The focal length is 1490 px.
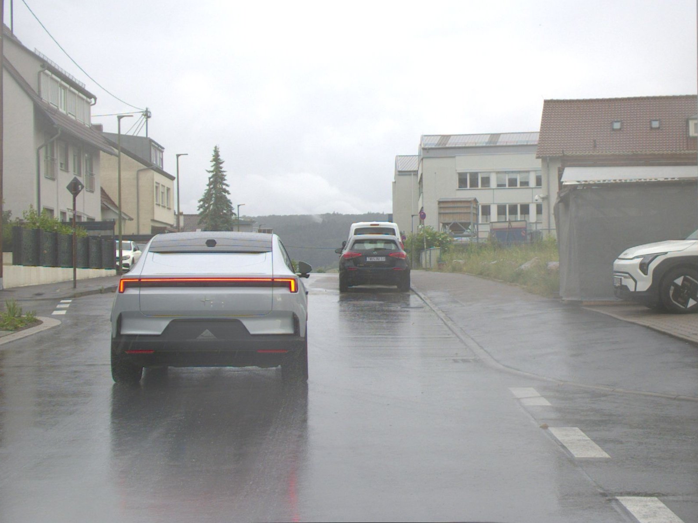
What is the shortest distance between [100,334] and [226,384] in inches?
50.3

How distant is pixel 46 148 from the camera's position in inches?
2379

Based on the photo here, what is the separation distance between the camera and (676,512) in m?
8.04

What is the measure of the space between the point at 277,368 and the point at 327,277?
99 cm

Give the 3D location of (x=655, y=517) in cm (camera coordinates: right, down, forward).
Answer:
(164, 136, 798)

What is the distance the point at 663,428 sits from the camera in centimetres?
2194

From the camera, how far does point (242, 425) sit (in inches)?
556

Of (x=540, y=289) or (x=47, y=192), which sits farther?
(x=47, y=192)

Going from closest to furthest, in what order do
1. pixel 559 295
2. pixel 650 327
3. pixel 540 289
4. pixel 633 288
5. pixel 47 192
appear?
pixel 650 327, pixel 633 288, pixel 559 295, pixel 540 289, pixel 47 192

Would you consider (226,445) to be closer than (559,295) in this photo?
Yes

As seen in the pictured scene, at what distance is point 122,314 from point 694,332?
23.3 feet

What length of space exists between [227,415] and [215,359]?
546mm

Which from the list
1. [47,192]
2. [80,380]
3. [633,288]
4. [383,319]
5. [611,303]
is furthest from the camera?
[47,192]

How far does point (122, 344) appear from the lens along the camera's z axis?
46.9ft

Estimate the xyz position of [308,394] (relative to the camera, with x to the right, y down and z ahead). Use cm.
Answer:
(-39, 126, 1428)

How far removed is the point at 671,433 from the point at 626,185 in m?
4.97

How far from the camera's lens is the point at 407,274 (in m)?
37.1

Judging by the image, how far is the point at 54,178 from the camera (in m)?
61.6

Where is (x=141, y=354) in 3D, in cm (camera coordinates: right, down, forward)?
(-195, 88, 1412)

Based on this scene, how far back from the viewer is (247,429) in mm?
14092

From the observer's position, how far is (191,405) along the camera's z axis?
14.1 meters

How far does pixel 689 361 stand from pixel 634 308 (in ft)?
24.5

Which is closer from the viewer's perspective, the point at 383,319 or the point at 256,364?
the point at 256,364
